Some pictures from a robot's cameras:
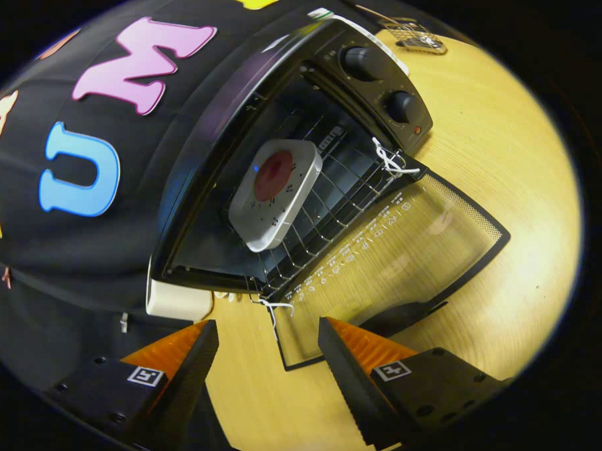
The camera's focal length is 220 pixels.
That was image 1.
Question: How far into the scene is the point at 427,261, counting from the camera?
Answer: 8 inches

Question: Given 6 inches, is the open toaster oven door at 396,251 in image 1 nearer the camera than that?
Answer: no

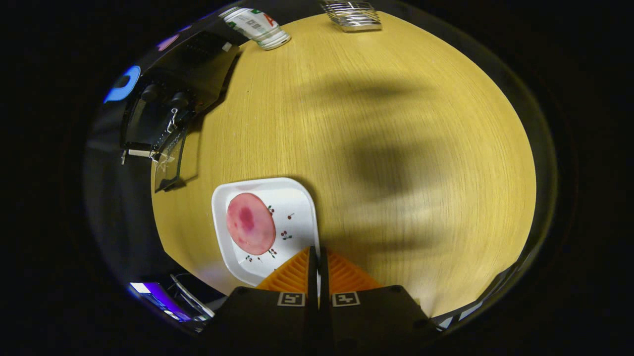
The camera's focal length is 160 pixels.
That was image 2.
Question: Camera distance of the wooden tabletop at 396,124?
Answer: 5 inches

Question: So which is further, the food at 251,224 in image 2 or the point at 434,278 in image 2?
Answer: the food at 251,224 in image 2

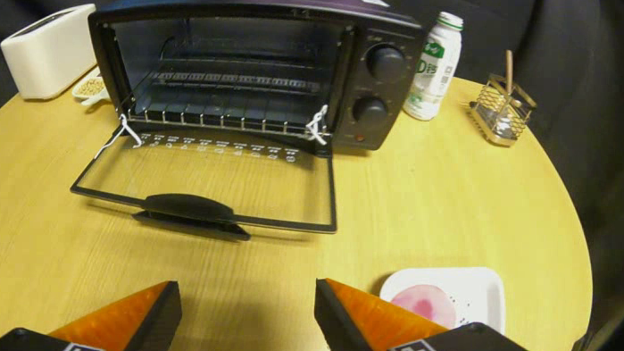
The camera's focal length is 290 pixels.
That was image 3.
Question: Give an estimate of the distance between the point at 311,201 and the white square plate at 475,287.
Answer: 9 inches

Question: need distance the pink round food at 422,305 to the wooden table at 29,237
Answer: 17 inches

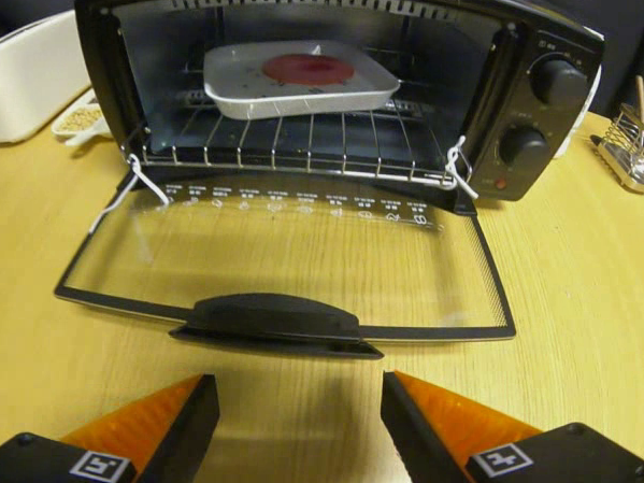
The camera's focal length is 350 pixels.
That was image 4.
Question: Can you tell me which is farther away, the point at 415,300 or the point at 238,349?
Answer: the point at 415,300

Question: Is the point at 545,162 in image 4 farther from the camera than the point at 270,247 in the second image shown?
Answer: yes

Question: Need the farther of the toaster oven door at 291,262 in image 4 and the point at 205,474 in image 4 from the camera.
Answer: the toaster oven door at 291,262 in image 4

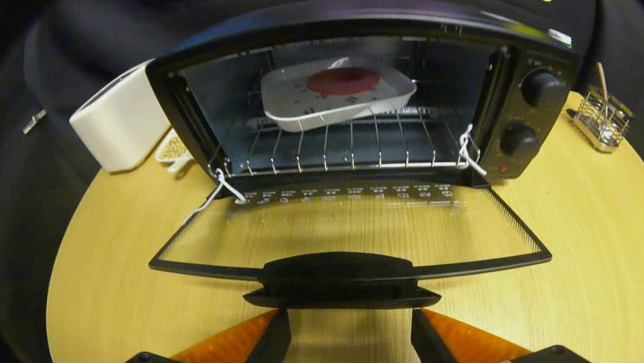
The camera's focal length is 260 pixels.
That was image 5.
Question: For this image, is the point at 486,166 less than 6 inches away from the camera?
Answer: no

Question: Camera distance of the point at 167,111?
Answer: 7 inches

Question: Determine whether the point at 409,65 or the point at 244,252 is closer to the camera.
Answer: the point at 244,252

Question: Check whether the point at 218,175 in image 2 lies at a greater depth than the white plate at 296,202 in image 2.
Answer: yes

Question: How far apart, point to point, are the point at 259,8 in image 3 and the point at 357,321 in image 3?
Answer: 10 inches

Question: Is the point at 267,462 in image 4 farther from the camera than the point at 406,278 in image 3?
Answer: no

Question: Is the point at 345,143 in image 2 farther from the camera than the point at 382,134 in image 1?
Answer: no

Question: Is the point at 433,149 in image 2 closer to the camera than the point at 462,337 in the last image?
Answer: no

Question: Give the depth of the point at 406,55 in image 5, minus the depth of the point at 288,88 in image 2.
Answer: 7 inches

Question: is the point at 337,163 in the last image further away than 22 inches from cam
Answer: no

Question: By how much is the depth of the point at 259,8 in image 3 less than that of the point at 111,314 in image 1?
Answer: 12 inches

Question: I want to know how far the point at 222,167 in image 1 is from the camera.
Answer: 6 inches

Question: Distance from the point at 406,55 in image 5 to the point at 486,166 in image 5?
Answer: 9 inches

